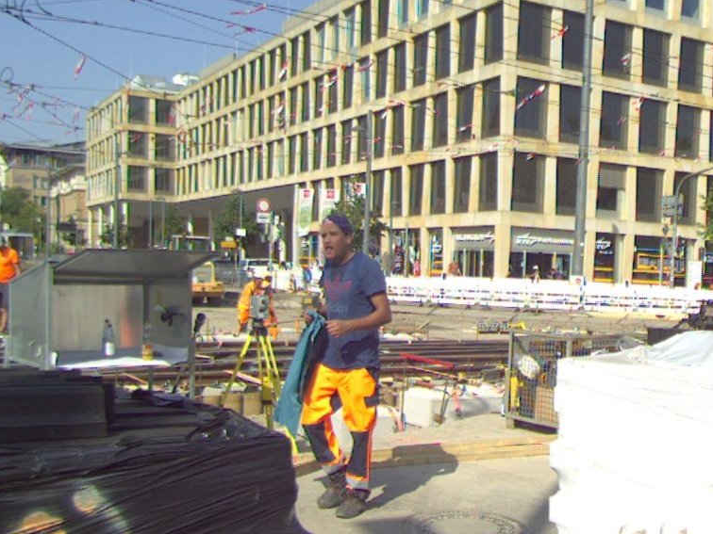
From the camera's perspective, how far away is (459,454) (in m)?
7.51

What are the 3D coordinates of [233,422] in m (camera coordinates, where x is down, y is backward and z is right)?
(1.84, -11.60, -1.47)

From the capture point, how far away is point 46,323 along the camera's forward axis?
9.05m

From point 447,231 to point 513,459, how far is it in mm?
45526

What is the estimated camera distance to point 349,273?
5.91 meters

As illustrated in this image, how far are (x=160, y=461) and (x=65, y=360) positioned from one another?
188 centimetres

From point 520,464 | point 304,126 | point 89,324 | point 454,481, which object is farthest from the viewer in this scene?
point 304,126

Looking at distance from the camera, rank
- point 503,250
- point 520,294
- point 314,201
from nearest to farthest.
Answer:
point 520,294
point 503,250
point 314,201

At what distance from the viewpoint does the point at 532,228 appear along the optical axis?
4879 cm

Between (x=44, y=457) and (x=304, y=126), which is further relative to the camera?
(x=304, y=126)

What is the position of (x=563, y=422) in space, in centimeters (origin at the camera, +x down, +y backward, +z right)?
(44, -264, 60)

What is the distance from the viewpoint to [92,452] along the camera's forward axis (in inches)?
374

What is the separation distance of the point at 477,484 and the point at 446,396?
542cm

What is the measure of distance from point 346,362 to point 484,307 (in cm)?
2750

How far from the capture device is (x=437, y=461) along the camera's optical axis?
7.27 metres

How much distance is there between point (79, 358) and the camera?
8291 mm

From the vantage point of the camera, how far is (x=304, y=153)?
7282 centimetres

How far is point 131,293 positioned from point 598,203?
145 feet

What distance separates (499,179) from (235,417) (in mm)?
37342

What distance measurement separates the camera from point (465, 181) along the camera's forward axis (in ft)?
165

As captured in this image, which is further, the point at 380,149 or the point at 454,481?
the point at 380,149

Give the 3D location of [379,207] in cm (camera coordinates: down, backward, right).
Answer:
(-361, -6025, 158)

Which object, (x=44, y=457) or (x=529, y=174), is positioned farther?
(x=529, y=174)
